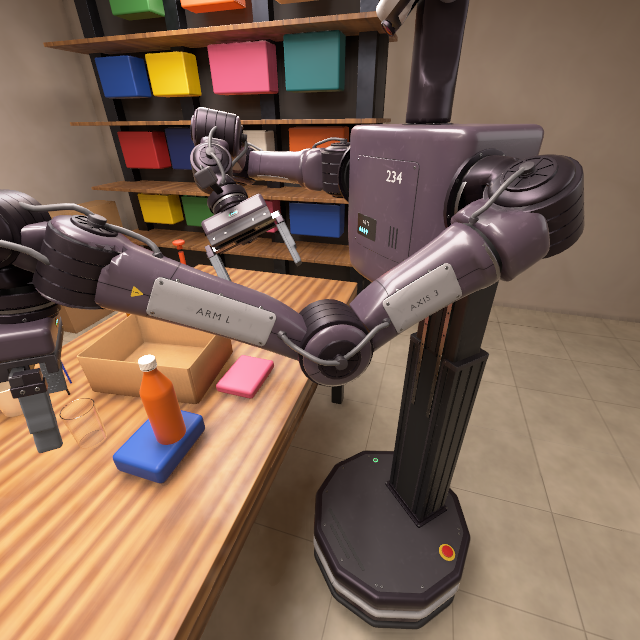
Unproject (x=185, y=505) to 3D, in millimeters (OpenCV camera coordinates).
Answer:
(-279, 385, 704)

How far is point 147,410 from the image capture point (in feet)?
2.346

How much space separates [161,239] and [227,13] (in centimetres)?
155.9

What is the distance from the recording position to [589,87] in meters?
2.122

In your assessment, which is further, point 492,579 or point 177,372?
point 492,579

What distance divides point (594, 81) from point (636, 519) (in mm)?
2439

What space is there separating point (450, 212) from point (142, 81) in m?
2.671

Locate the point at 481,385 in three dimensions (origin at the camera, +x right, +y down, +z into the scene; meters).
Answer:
(0.994, 0.403, 2.084)

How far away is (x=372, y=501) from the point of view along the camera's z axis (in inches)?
46.87

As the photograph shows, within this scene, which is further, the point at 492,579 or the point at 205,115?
the point at 492,579

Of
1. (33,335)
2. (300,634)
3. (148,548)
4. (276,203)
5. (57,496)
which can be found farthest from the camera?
(276,203)

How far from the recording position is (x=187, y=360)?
1.124 m

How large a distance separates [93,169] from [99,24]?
4.293 feet

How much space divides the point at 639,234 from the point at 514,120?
3.989 feet

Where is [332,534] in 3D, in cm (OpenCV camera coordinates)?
(4.1, 69.5, 109.8)

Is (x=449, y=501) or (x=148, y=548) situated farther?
(x=449, y=501)

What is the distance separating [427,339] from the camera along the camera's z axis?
0.860 m

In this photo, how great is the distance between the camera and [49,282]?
315 mm

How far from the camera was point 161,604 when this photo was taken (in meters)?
0.560

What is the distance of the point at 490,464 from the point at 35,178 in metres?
3.845

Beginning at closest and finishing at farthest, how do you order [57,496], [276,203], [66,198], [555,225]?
1. [555,225]
2. [57,496]
3. [276,203]
4. [66,198]

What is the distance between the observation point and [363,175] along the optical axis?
0.600 m

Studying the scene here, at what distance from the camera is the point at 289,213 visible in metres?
2.566
